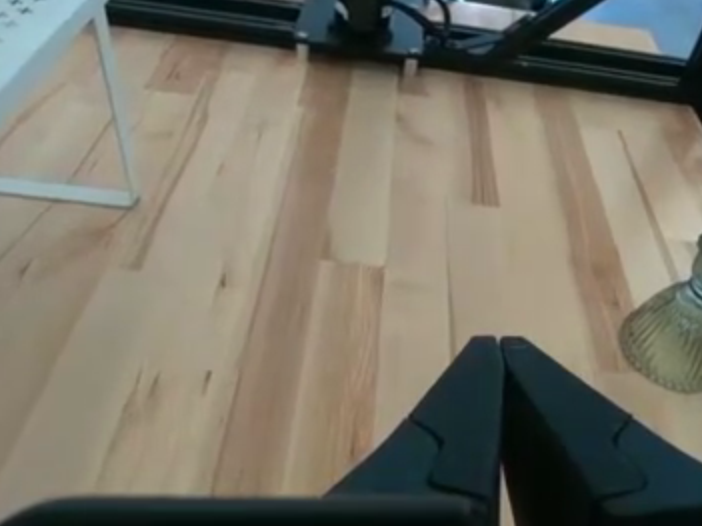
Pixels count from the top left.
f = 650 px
Seen from the camera, the spot at <567, 9> lies at a depth of 0.638 m.
Seen from the camera, the spot at <283, 351> lies at a depth of 0.406 m.
Seen from the camera, the spot at <513, 415> lies at a depth of 0.083 m.
Seen from the camera, the spot at <41, 1> lies at a depth of 0.358 m.
Seen from the camera, the spot at <263, 295> lies at a depth of 0.438 m.
Seen from the camera, the spot at <201, 183> lies at a depth of 0.519 m.
